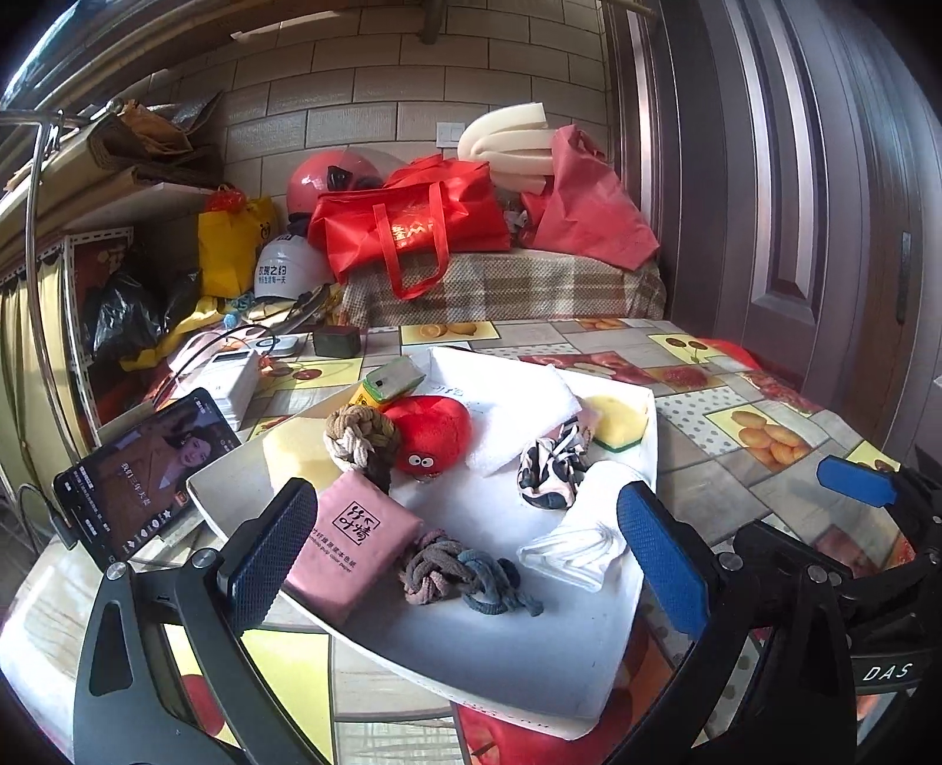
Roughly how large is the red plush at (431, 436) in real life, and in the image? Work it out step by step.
Actual span: about 5.8 cm
Edges: (423, 396), (439, 473)
Span in the image = sqrt((439 - 423)^2 + (473 - 396)^2) = 79 px
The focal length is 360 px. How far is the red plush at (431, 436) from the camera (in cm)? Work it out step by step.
Depth = focal length * actual span / span in the image = 360 * 5.8 / 79 = 26.4 cm
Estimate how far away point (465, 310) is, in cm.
74.6
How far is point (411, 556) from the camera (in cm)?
16.3
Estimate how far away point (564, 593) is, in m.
0.16
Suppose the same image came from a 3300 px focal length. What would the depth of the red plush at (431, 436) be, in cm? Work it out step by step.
Depth = focal length * actual span / span in the image = 3300 * 5.8 / 79 = 242.3 cm
